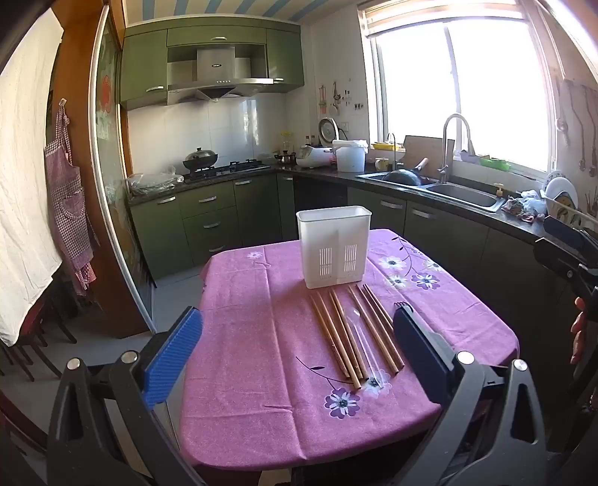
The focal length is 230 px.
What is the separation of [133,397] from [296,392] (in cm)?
28.4

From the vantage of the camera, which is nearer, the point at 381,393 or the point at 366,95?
the point at 381,393

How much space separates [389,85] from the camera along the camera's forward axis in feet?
4.671

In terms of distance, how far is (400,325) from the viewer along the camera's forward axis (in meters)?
0.093

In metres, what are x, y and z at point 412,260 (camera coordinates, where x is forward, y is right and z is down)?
(0.565, 0.312, 0.041)

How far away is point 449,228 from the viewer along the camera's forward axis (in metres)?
0.785

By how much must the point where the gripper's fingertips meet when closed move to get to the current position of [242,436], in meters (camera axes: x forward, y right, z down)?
(0.080, -0.069, 0.207)

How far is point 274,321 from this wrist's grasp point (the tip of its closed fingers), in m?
0.305

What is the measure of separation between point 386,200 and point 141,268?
1.742 m

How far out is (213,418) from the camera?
0.231m

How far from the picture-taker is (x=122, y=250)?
1.100m

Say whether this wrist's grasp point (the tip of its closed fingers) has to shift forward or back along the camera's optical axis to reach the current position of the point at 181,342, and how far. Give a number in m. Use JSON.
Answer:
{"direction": "back", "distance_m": 0.046}

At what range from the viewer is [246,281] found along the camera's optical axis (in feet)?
1.769

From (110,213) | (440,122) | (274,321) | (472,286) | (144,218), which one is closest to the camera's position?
(274,321)

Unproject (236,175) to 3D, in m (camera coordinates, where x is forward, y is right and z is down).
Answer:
(1.801, -0.496, -0.578)

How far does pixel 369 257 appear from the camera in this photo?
23.71 inches

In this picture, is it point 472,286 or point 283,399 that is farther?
point 472,286

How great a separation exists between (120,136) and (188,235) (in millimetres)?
1104

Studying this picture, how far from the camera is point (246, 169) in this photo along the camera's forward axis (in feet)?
6.400

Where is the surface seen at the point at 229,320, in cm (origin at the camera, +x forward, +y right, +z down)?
(41.8, -13.0, 14.5)

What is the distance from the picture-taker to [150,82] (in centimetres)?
123.4

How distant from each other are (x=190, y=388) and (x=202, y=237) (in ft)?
5.626

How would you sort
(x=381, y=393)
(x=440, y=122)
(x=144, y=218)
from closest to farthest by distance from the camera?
(x=381, y=393) → (x=440, y=122) → (x=144, y=218)

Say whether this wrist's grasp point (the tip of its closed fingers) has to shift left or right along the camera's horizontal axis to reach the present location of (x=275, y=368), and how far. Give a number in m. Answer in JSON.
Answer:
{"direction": "left", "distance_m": 0.032}

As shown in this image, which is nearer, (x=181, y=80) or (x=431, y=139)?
(x=431, y=139)

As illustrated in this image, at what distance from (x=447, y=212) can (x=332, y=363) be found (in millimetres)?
781

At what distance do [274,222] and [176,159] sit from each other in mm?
1191
